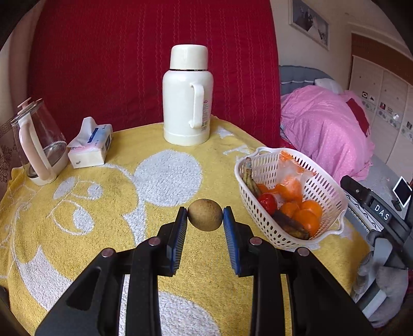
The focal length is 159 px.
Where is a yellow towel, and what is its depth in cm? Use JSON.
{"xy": [129, 207], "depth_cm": 23.2}
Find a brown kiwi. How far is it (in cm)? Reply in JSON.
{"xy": [205, 215], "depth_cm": 11.7}
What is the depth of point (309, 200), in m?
0.220
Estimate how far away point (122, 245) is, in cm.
18.0
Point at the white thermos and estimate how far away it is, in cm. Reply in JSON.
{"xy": [187, 93], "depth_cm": 30.7}
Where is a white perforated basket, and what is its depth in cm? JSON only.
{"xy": [328, 191], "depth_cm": 21.2}
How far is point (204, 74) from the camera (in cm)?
30.6
